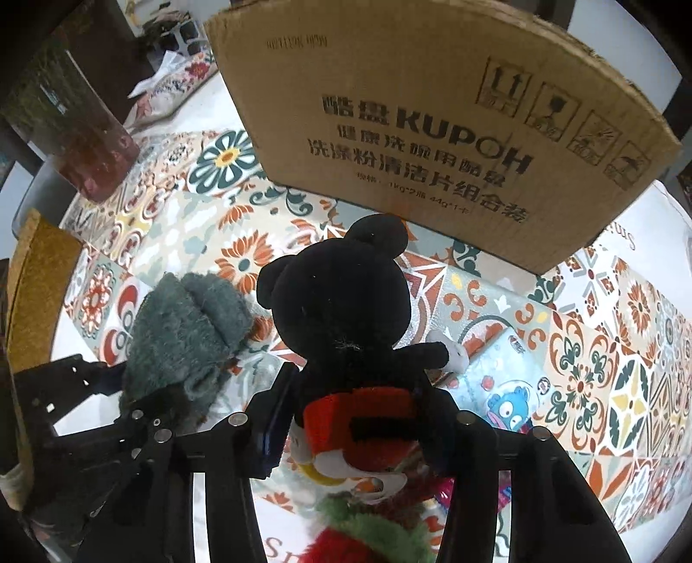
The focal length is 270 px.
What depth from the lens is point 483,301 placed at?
16.4 cm

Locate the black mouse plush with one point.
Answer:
(341, 299)

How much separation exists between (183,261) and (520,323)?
266 mm

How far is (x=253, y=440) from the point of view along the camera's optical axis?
69 millimetres

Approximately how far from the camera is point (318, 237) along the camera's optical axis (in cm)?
18.6

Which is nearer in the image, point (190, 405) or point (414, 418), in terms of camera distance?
point (414, 418)

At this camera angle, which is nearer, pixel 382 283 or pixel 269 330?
pixel 382 283

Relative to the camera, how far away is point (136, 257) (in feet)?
0.661

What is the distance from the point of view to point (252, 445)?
6.8 centimetres

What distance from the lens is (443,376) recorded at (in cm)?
13.6

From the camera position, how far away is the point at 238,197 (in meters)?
0.206

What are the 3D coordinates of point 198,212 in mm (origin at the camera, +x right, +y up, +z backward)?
(-139, 79, -206)

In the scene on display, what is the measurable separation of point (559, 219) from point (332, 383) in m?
0.137

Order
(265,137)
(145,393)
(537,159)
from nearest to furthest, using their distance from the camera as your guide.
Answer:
(537,159)
(145,393)
(265,137)

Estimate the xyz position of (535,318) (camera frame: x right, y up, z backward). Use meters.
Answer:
(0.132, -0.014, -0.157)

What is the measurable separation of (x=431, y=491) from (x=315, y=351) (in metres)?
0.117

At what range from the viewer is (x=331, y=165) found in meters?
0.152

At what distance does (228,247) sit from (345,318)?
5.48 inches
